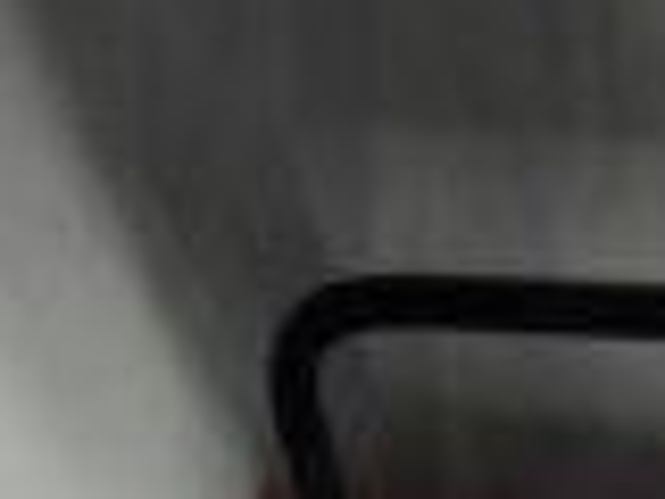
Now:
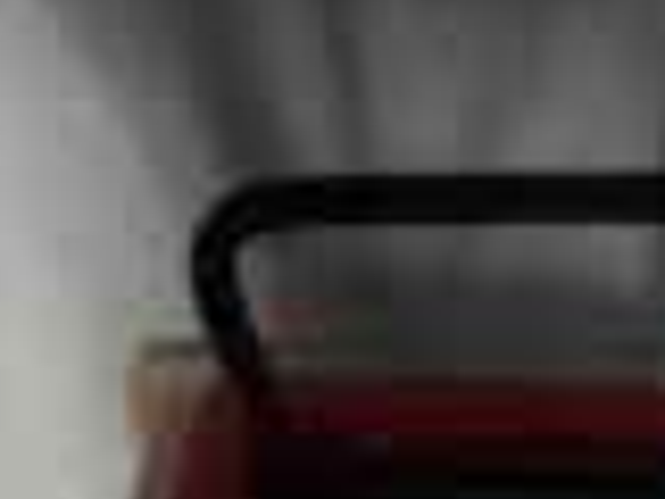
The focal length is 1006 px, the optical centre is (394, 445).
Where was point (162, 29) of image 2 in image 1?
out of view
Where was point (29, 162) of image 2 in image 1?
out of view
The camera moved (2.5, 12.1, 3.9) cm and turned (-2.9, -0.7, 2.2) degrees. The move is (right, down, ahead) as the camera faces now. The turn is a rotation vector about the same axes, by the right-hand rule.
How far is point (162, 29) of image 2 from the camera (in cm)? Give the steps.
In image 1: out of view, so can't triangulate
Depth ~ 18.9 cm
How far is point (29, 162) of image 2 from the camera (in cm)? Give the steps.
In image 1: out of view, so can't triangulate
Depth ~ 20.4 cm
